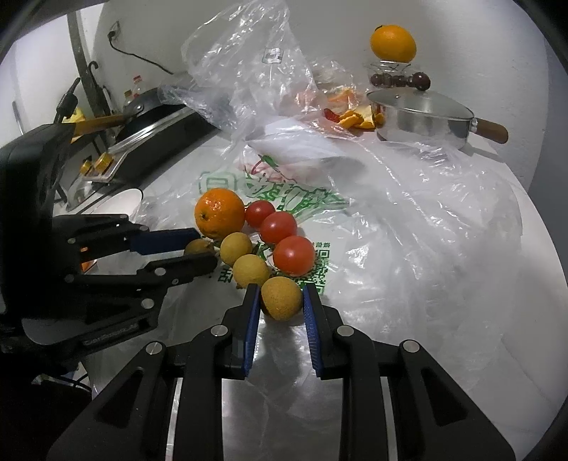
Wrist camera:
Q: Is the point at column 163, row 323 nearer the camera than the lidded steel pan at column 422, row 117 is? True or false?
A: true
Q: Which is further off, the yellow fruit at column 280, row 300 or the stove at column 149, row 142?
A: the stove
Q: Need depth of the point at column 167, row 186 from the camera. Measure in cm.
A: 31.6 cm
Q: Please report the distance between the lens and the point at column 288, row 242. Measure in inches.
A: 5.7 in
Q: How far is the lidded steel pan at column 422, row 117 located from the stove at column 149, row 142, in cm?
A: 43.2 cm
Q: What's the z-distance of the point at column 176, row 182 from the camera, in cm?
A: 31.6 cm
